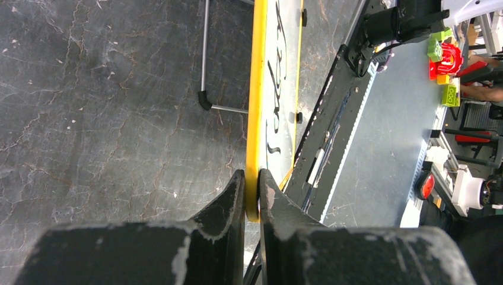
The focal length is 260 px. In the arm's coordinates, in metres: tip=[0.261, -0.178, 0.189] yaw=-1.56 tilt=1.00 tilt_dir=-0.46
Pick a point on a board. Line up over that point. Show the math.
Board: at (267, 67)
Spot straight below the gripper: (162, 155)
Error right in the image ≈ 0.000 m
Error up in the image ≈ 0.059 m
Image right, in the arm's axes = (cos(yaw), sin(yaw)) = (cos(-1.56), sin(-1.56)) = (0.011, -1.000)
Image up, in the arm's axes = (-sin(yaw), cos(yaw)) = (1.000, 0.011)
Move = error right · image right + error up · image up = 0.000 · (0.011, -1.000) + 0.059 · (1.000, 0.011) = (0.059, 0.001) m
Goal = tip + move = (0.261, -0.178) + (0.059, 0.001) = (0.320, -0.177) m
Distance to move = √(0.059² + 0.001²) = 0.059 m
Lined up before moving (within 0.02 m)? 0.059 ≥ 0.02, so no
